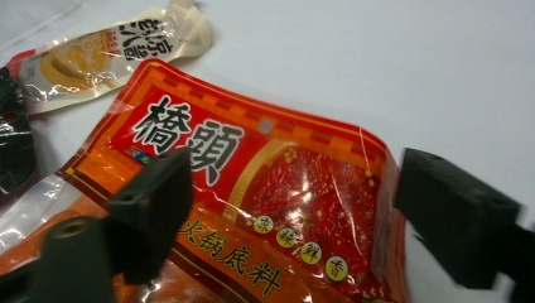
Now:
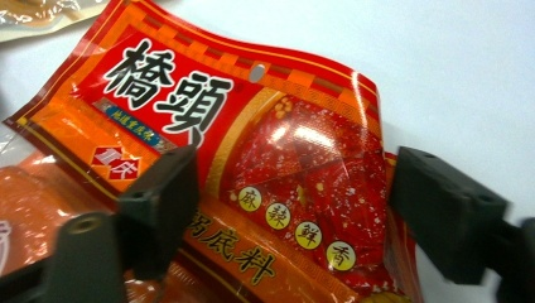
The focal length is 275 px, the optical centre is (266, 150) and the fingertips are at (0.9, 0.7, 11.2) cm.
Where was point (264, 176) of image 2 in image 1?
[276, 207]
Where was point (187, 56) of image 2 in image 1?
[201, 107]
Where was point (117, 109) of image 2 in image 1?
[145, 154]
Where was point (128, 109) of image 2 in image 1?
[154, 154]
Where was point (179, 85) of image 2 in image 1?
[196, 131]
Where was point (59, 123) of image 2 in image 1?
[99, 170]
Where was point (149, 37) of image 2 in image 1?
[168, 93]
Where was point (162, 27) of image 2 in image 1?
[179, 84]
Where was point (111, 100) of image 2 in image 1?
[140, 147]
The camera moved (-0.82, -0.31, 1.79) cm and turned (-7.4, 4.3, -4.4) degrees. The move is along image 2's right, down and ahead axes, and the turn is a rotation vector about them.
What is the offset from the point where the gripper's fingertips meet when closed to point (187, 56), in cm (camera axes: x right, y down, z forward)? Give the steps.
In image 1: (201, 107)
Lens distortion: small
With the camera's turn undone = (201, 107) rotated by (7.4, -4.3, 4.4) degrees = (181, 62)
Parallax in x = 181 - 187 = -6 px, too small to triangulate
Depth by eye ~ 12.8 cm
Right of the camera = (x - centre x) * depth / focal length = (187 - 266) * 12.8 / 275 = -3.7 cm
Down from the camera = (y - centre y) * depth / focal length = (56 - 150) * 12.8 / 275 = -4.4 cm
From the fingertips = (right, down, depth) - fingertips = (-3.7, -4.4, 12.8) - (0.9, 0.7, 11.2) = (-4.6, -5.1, 1.6) cm
Would the fingertips close on that exact spot? no
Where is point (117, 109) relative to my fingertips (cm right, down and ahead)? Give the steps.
In image 1: (145, 154)
Lens distortion: small
With the camera's turn undone = (145, 154) rotated by (7.4, -4.3, 4.4) degrees = (120, 107)
Parallax in x = 120 - 117 = 3 px, too small to triangulate
Depth by eye ~ 12.2 cm
Right of the camera = (x - centre x) * depth / focal length = (117 - 266) * 12.2 / 275 = -6.6 cm
Down from the camera = (y - centre y) * depth / focal length = (109 - 150) * 12.2 / 275 = -1.8 cm
From the fingertips = (right, down, depth) - fingertips = (-6.6, -1.8, 12.2) - (0.9, 0.7, 11.2) = (-7.5, -2.5, 1.0) cm
Would the fingertips close on that exact spot? no
